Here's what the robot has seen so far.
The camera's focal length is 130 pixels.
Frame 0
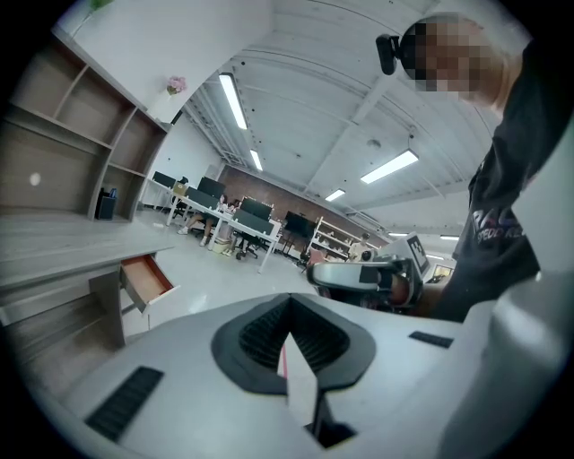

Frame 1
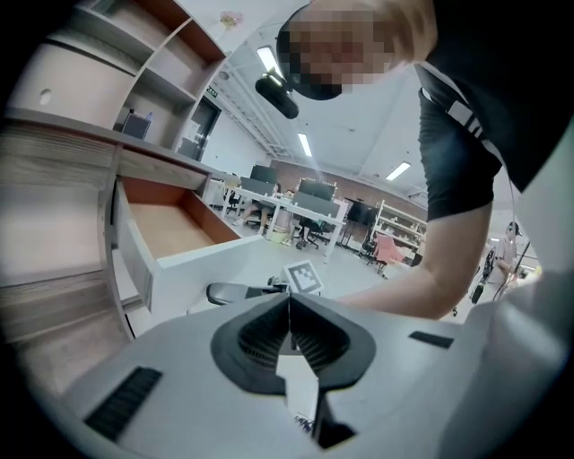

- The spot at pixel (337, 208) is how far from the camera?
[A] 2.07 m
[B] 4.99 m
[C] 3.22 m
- A
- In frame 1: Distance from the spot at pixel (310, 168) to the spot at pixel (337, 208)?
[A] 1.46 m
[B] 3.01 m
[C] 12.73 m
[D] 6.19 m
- B
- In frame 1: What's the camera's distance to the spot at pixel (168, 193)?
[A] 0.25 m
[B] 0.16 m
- A
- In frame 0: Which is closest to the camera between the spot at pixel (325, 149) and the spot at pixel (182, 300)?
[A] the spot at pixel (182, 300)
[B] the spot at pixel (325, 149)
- A
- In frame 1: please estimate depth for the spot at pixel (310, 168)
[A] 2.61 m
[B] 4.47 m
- B
